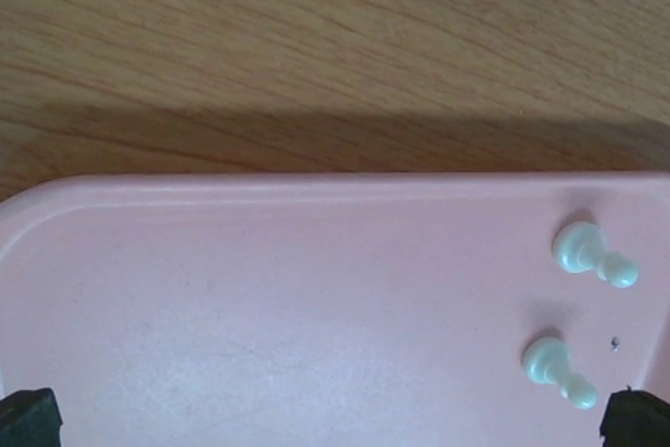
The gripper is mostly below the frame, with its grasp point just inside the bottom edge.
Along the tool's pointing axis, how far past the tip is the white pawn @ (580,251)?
8.0 centimetres
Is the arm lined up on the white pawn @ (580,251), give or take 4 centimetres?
no
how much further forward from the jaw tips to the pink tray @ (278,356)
5.8 centimetres
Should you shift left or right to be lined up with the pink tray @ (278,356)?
left
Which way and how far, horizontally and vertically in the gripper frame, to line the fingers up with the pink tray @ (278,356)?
1.5 centimetres left, 3.1 centimetres down
